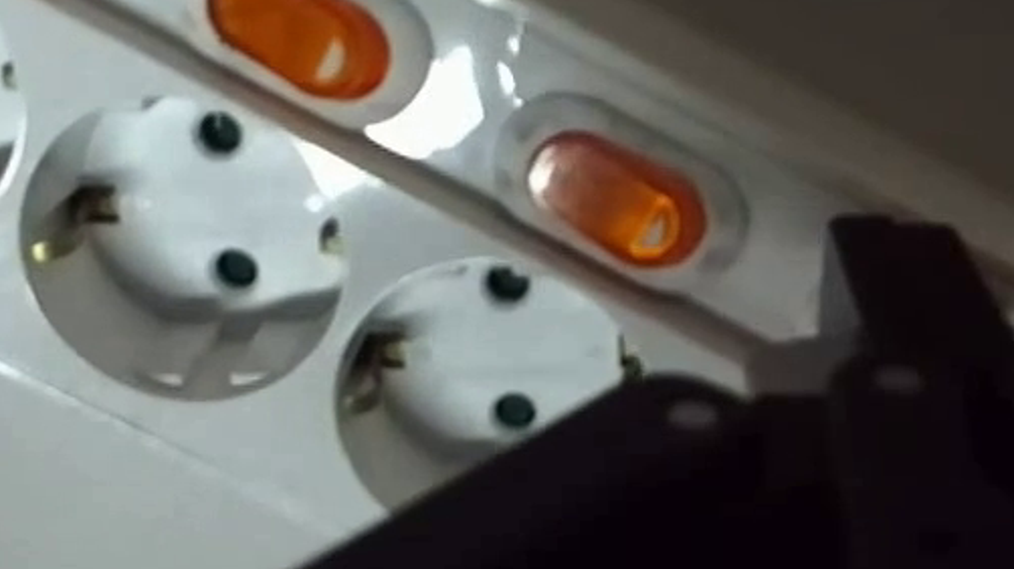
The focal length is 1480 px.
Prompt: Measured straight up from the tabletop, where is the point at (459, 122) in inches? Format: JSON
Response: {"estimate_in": 1.4}

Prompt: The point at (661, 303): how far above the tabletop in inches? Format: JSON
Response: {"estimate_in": 1.4}

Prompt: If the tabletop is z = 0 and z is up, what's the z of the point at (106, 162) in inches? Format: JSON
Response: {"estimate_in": 1.0}

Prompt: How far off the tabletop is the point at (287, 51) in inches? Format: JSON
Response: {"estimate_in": 1.5}

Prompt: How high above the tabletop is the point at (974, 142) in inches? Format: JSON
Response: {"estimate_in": 0.0}

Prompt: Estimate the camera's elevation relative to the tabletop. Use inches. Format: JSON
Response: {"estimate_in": 7.9}

